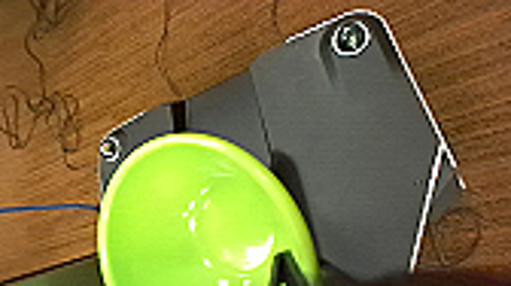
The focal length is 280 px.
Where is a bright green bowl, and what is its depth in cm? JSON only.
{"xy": [199, 214], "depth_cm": 16.1}
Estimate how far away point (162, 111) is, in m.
0.59
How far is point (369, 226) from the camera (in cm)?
36.9
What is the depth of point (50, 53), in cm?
109.1
